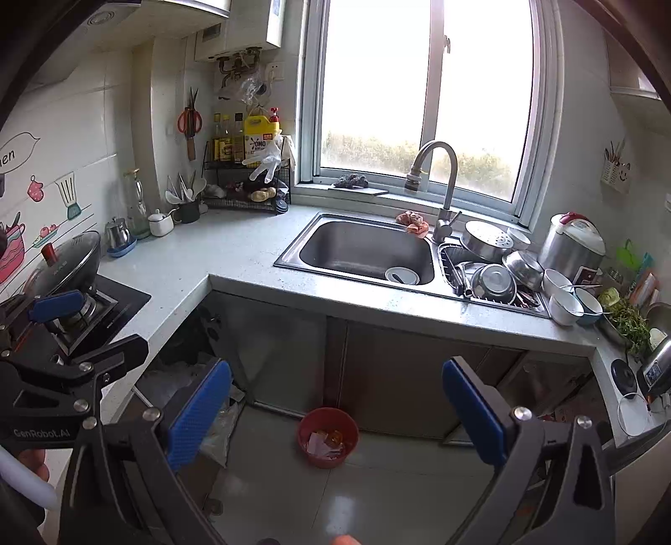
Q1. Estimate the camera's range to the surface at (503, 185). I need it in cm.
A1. In camera coordinates, the surface at (503, 185) has a depth of 90.7 centimeters.

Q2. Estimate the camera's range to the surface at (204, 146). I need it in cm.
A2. In camera coordinates, the surface at (204, 146) has a depth of 85.3 centimeters.

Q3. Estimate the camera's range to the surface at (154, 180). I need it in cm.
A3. In camera coordinates, the surface at (154, 180) has a depth of 70.1 centimeters.

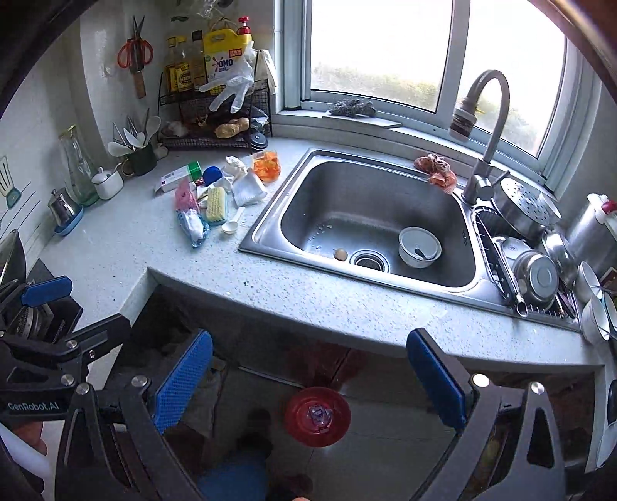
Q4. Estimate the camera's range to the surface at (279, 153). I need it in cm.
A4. In camera coordinates, the surface at (279, 153) has a depth of 57.8 centimeters.

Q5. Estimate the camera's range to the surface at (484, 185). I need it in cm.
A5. In camera coordinates, the surface at (484, 185) has a depth of 39.3 centimeters.

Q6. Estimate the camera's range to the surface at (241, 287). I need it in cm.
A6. In camera coordinates, the surface at (241, 287) has a depth of 31.4 centimeters.

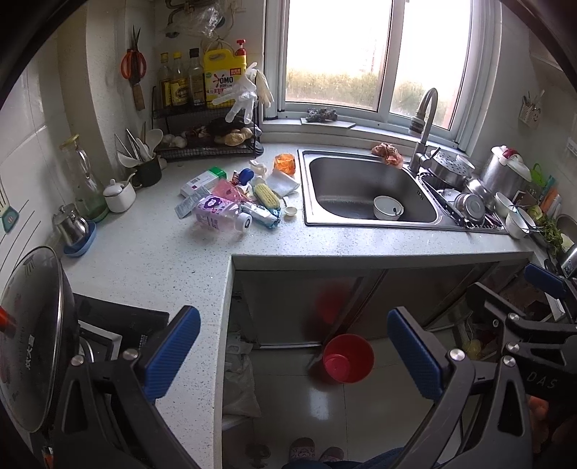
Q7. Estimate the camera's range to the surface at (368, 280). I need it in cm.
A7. In camera coordinates, the surface at (368, 280) has a depth of 51.6 centimeters.

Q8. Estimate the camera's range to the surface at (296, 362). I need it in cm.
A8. In camera coordinates, the surface at (296, 362) has a depth of 92.7 centimeters.

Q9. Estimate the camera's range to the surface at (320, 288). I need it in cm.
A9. In camera coordinates, the surface at (320, 288) has a depth of 53.0 centimeters.

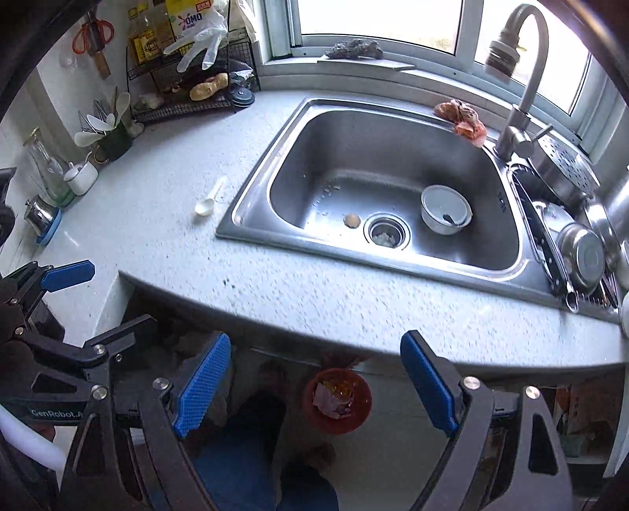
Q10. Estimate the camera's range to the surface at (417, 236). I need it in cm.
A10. In camera coordinates, the surface at (417, 236) has a depth of 48.8 centimeters.

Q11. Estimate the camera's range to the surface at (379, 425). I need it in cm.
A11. In camera coordinates, the surface at (379, 425) has a depth of 76.2 centimeters.

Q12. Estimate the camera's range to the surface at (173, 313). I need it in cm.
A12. In camera coordinates, the surface at (173, 313) has a depth of 60.9 centimeters.

